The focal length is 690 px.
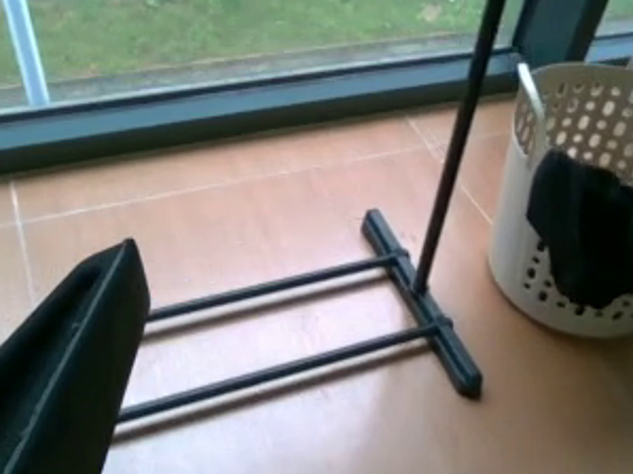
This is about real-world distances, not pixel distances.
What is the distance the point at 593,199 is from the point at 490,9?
10.94 inches

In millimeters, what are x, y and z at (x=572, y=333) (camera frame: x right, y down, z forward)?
(425, 160, 1125)

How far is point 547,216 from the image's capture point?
922 millimetres

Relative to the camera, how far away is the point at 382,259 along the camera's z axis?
1.187 metres

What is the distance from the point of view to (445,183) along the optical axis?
3.272 ft

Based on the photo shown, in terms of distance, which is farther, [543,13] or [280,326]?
[543,13]

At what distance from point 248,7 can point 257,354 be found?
69.8cm

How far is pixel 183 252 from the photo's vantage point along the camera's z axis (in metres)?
1.203

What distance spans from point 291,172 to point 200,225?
239 mm

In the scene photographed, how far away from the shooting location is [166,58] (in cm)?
136.9

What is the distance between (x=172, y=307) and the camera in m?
1.074

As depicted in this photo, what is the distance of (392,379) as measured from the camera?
103.6 cm

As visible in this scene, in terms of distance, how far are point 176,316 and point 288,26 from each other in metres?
0.664

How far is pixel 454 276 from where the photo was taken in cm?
121.9

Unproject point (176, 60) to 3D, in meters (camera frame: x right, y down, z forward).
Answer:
(-0.268, -0.339, 1.379)

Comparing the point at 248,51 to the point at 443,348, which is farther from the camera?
the point at 248,51

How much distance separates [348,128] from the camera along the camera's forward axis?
1.540 m

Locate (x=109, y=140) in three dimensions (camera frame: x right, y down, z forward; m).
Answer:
(-0.386, -0.178, 1.329)

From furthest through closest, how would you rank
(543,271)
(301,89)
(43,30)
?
(301,89) > (43,30) > (543,271)

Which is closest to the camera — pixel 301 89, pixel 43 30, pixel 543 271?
pixel 543 271

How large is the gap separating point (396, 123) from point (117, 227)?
665 millimetres

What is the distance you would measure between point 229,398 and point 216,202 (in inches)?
17.51

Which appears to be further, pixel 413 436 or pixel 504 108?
pixel 504 108
